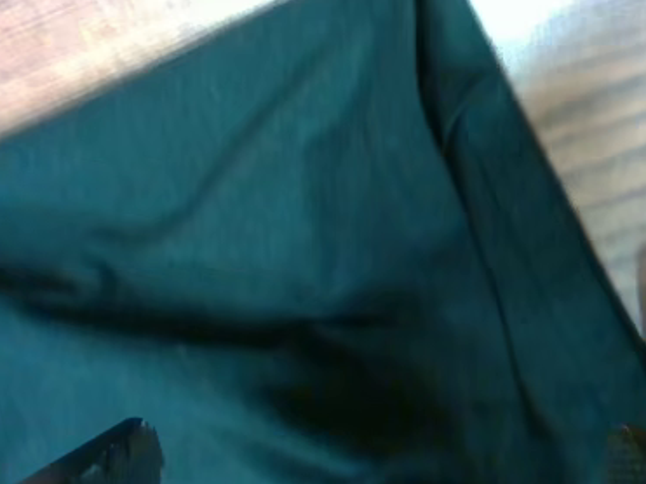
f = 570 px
(1) In this picture, the black garment at (263, 258) is left of the gripper or right? Answer in a sentence.
Solution: I'm going with left.
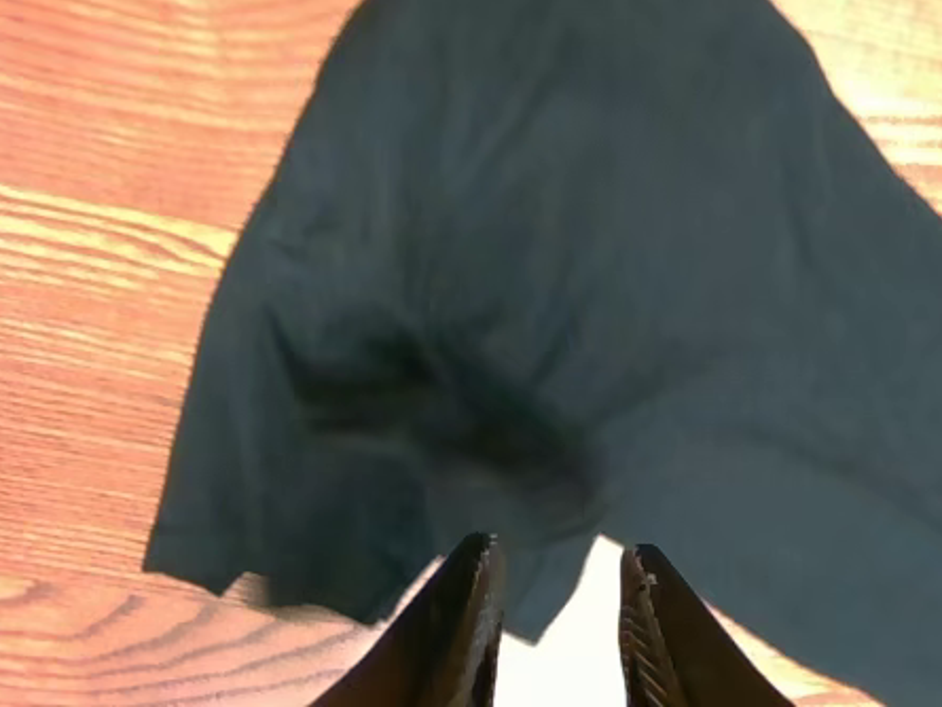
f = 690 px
(2) In this picture, the black garment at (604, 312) is left of the gripper or right? Answer in a sentence.
Solution: I'm going with right.
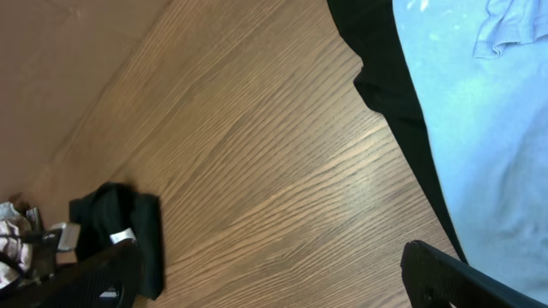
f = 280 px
(3) In this picture, the black garment at (362, 16) is left of the gripper or right? Answer in a sentence.
Solution: I'm going with right.
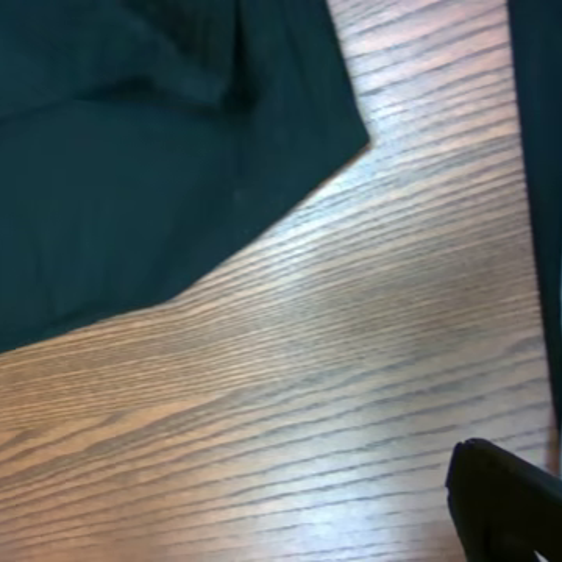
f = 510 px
(4) In this picture, the black garment at (5, 161) is left of the gripper or right? Answer in a sentence.
Solution: I'm going with left.
